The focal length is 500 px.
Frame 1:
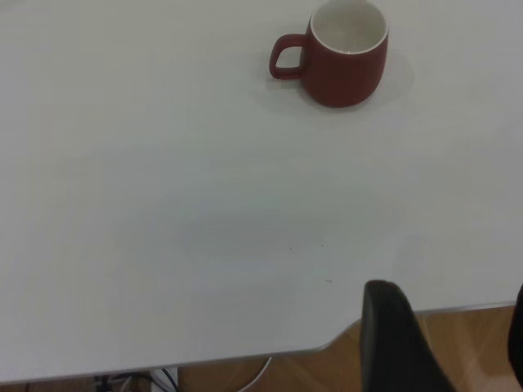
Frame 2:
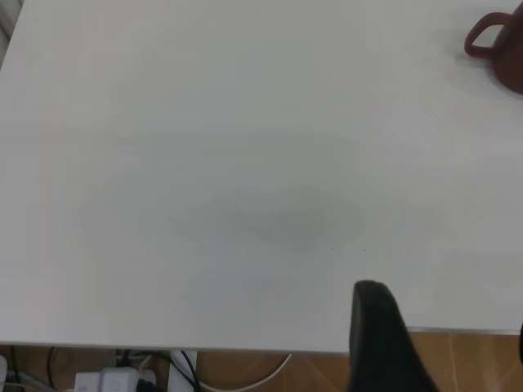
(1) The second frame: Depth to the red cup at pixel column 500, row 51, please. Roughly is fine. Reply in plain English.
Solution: The camera's distance to the red cup at pixel column 500, row 51 comes out to 55 centimeters.
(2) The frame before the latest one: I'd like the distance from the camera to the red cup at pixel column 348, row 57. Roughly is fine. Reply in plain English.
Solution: The depth of the red cup at pixel column 348, row 57 is 49 centimeters.
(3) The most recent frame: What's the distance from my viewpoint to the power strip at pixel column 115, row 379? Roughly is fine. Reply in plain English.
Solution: Seen from the camera, the power strip at pixel column 115, row 379 lies at a depth of 127 centimeters.
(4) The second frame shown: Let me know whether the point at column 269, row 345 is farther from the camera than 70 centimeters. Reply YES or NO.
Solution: NO
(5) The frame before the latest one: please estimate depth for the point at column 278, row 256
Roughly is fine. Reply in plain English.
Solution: Relative to the camera, the point at column 278, row 256 sits at a depth of 48 centimeters.
